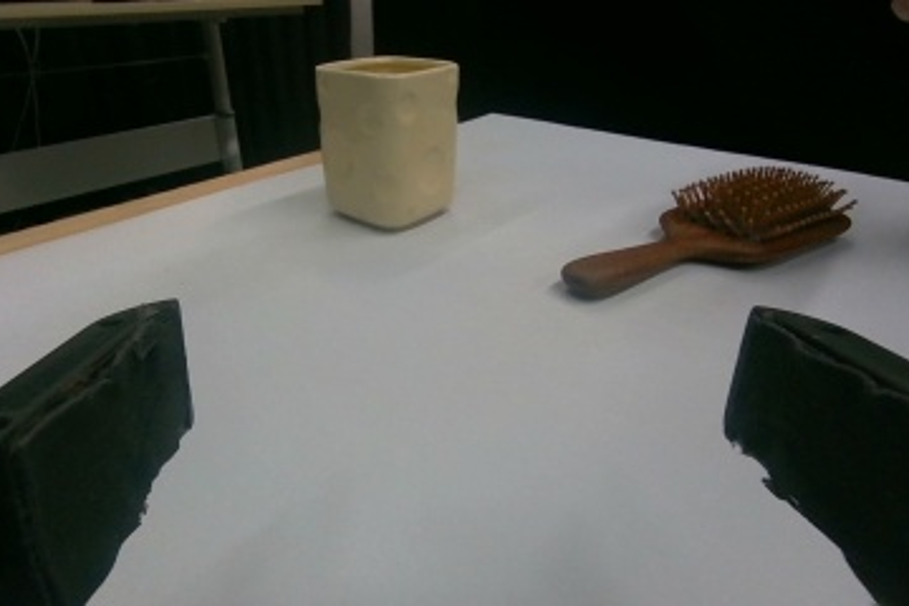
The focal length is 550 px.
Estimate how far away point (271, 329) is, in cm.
29.5
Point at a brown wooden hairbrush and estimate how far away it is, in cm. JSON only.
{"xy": [758, 213], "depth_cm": 36.6}
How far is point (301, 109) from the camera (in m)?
2.464
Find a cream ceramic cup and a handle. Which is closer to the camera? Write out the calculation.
Cream ceramic cup: at (385, 94), depth ≈ 35.1 cm
Handle: at (602, 273), depth ≈ 31.5 cm
Comparison: 31.5 < 35.1
Closer to the camera: handle
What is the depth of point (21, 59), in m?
1.553
